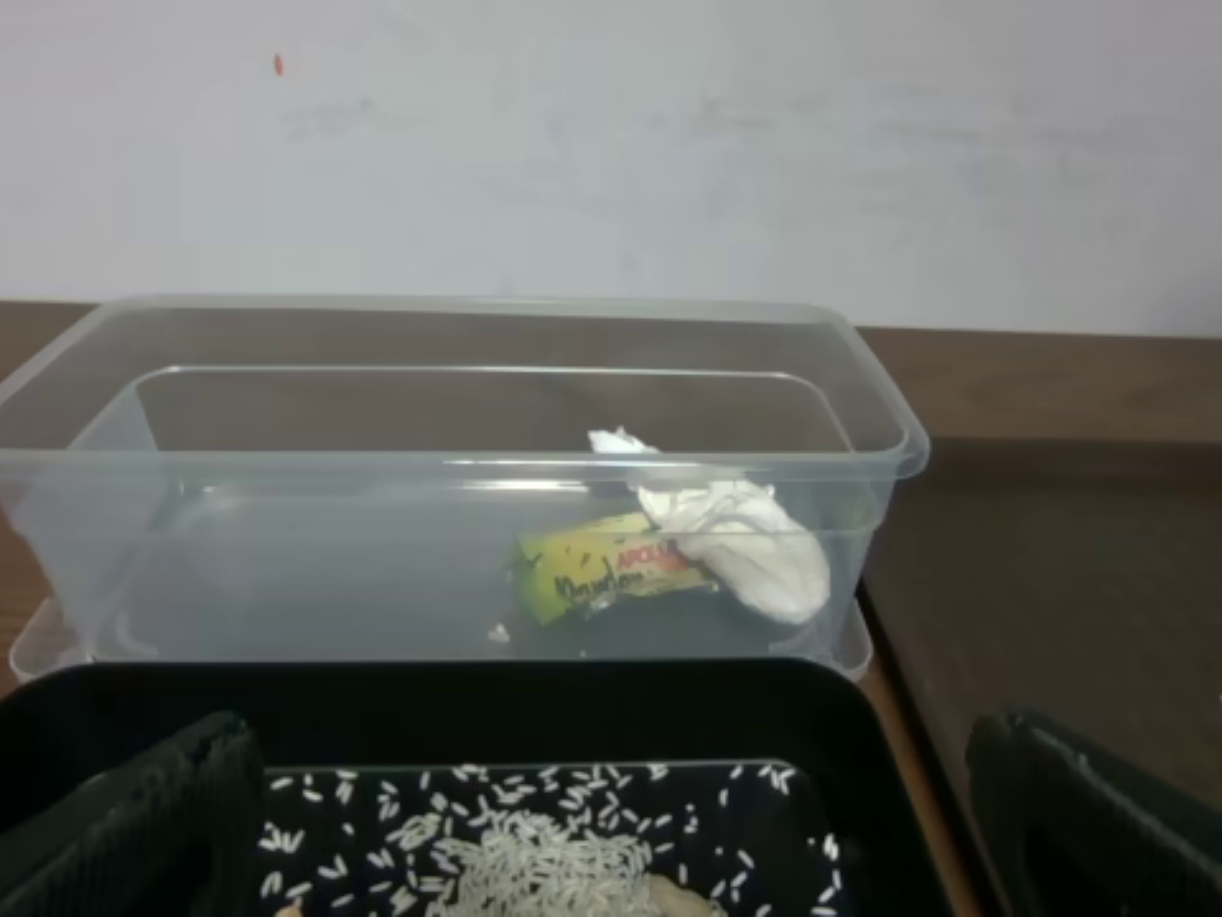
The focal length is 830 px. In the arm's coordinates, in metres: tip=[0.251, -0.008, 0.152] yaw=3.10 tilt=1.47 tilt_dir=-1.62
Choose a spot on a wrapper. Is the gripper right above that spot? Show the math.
Wrapper: pixel (594, 566)
Going straight down, the gripper lands: below the image
Gap right in the image ≈ 0.000 m
Gap up in the image ≈ 0.161 m
Image right, in the arm's axes = (cos(yaw), sin(yaw)) = (cos(3.10), sin(3.10)) = (-0.999, 0.042)
Image up, in the arm's axes = (-sin(yaw), cos(yaw)) = (-0.042, -0.999)
Move = gap right × image right + gap up × image up = 0.000 × (-0.999, 0.042) + 0.161 × (-0.042, -0.999) = (-0.007, -0.161) m
Goal = tip + move = (0.251, -0.008) + (-0.007, -0.161) = (0.244, -0.169) m
Length of the move = √((-0.007)² + (-0.161)²) = 0.161 m
Lined up (within 0.02 m)? 0.161 ≥ 0.02, so no
